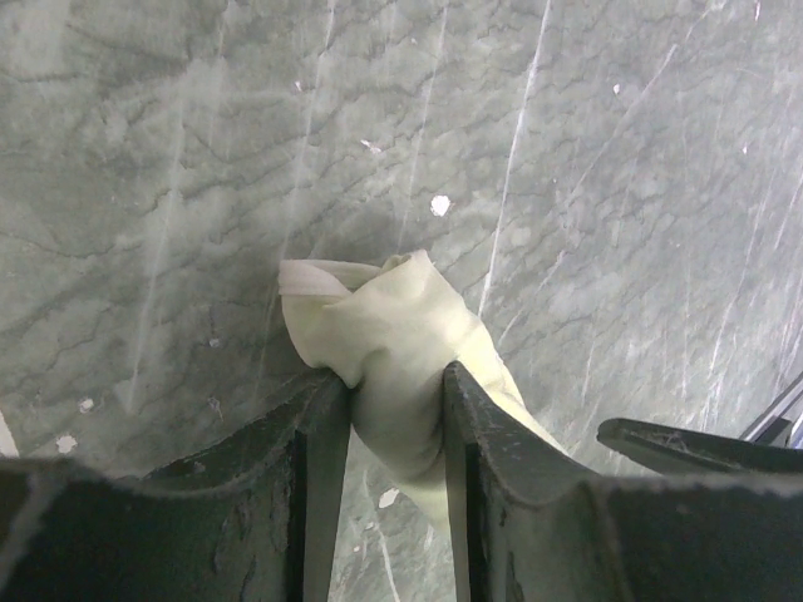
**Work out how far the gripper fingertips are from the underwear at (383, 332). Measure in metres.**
0.028

